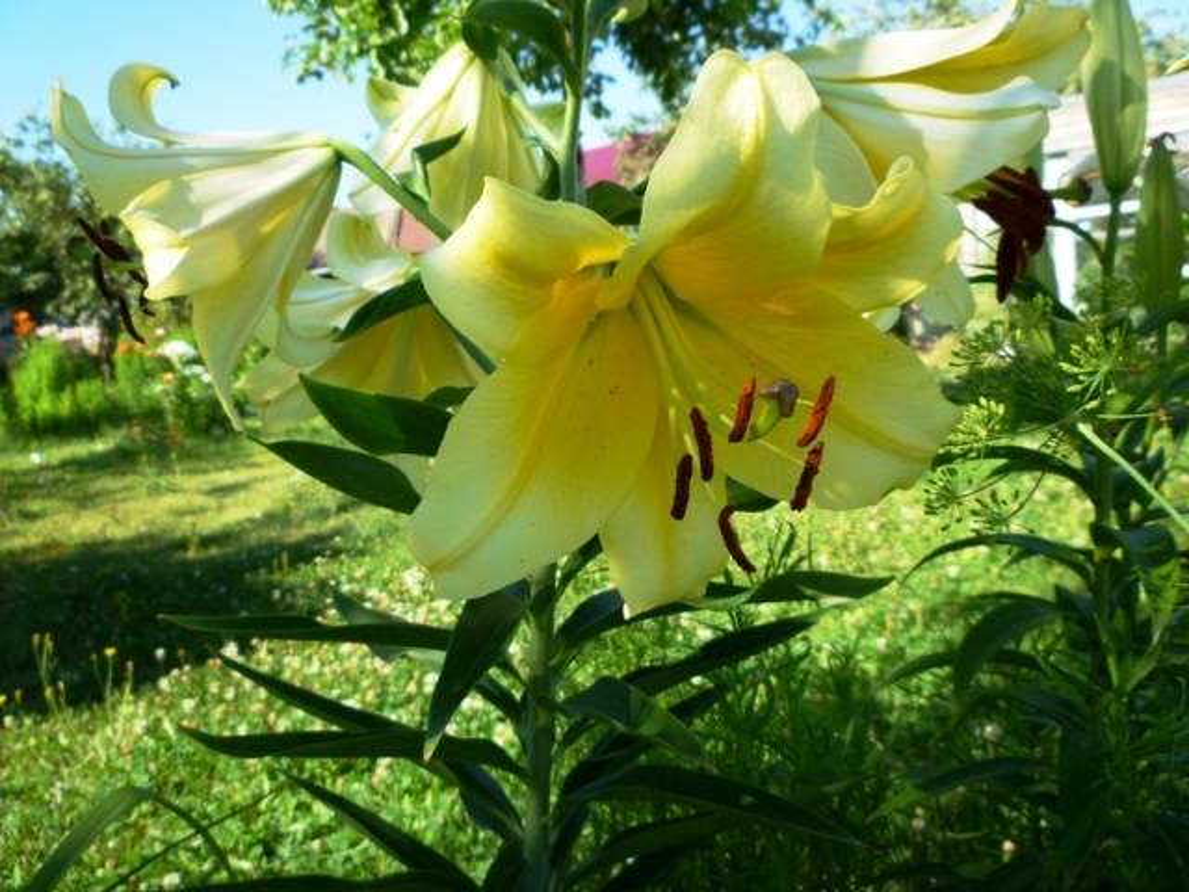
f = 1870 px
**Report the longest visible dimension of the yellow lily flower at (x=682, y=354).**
roughly 7.7 inches

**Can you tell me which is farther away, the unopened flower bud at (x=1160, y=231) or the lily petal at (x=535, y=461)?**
the unopened flower bud

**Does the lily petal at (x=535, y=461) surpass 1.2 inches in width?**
yes

